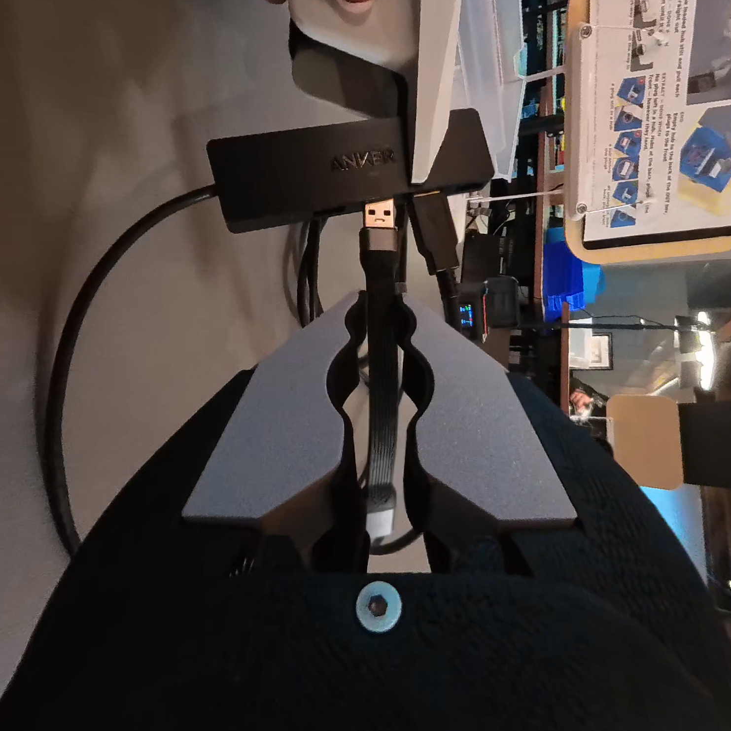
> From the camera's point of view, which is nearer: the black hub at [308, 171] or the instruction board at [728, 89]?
The black hub is the nearer one.
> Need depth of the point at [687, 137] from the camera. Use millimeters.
434 mm from the camera.
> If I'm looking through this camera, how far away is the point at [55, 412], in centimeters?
Looks like 13.1 cm.
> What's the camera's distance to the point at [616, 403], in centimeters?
Approximately 158.4 cm.
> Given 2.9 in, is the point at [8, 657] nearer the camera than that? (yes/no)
no
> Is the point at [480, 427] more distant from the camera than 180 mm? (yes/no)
no
